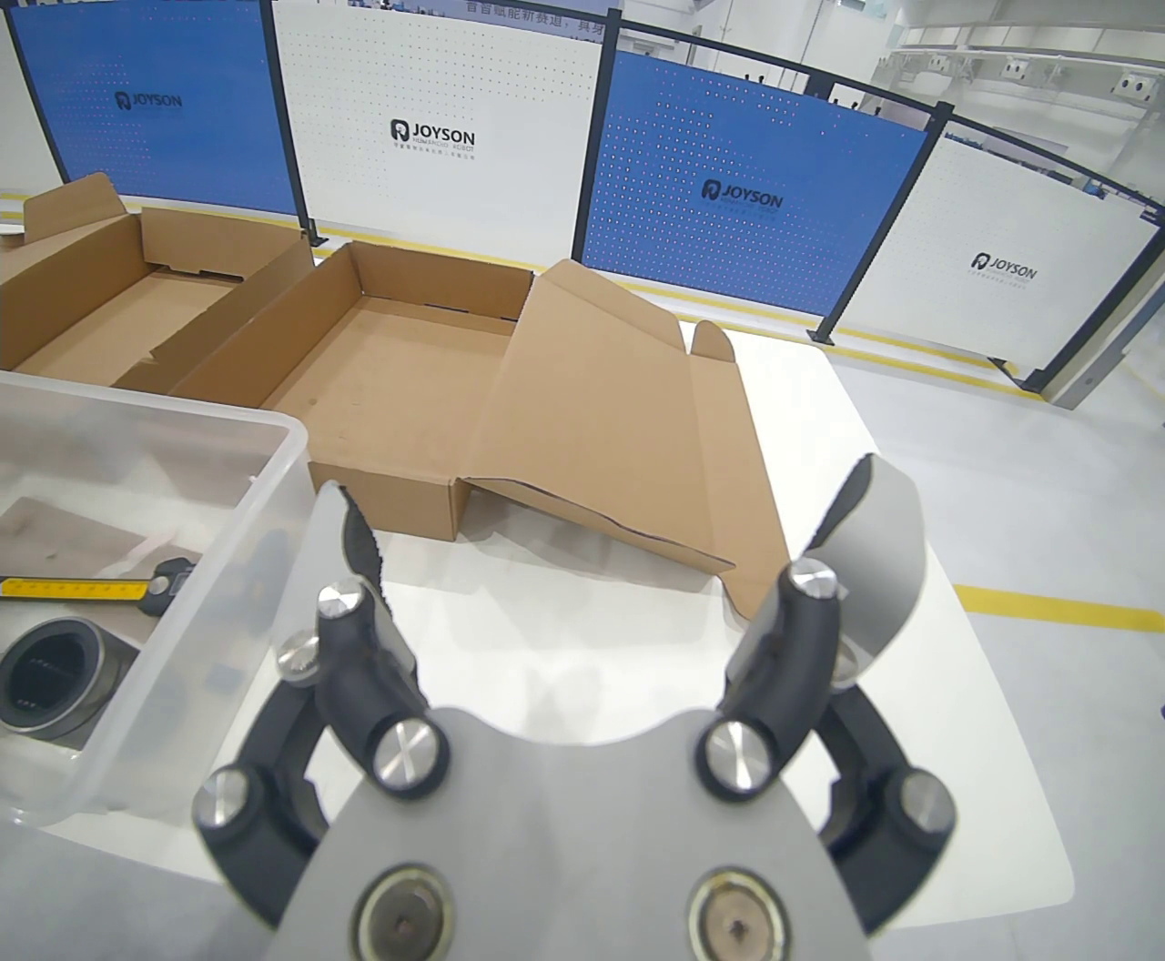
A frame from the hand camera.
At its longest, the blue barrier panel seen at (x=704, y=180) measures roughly 55.1 inches.
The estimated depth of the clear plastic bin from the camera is 11.4 inches.
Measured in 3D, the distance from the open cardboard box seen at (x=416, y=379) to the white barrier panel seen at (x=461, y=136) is 86.3 inches.
